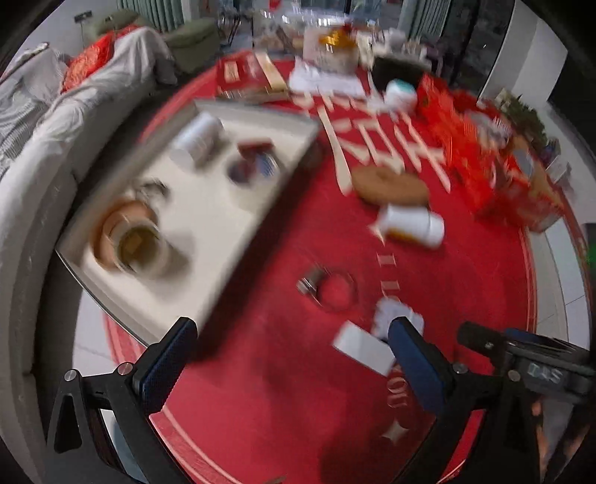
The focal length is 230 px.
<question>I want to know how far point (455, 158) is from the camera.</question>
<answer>around 25 cm</answer>
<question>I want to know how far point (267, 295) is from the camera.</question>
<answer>around 18 cm</answer>
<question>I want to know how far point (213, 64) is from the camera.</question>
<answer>around 144 cm</answer>
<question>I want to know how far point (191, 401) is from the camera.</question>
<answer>around 14 cm</answer>
